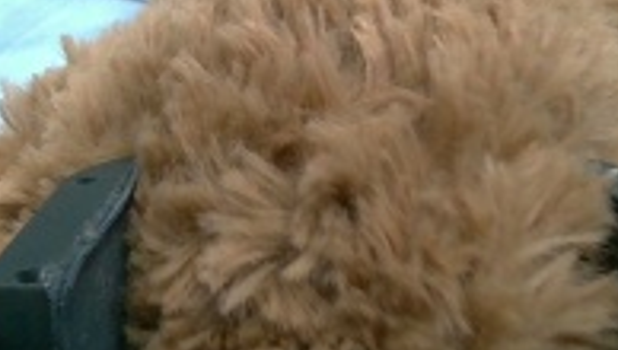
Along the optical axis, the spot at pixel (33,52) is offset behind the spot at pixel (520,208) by 22.2 centimetres.
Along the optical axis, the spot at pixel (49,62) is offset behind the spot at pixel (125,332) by 21.5 centimetres.
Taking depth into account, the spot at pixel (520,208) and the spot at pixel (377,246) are 1.8 centimetres apart.
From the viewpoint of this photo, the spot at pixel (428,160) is 7.9 centimetres away.
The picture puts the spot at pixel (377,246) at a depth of 7.4 centimetres.
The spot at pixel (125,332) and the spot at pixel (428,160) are 4.0 centimetres apart.
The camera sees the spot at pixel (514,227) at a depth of 7.8 centimetres.
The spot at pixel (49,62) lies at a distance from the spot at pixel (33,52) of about 1.2 centimetres.
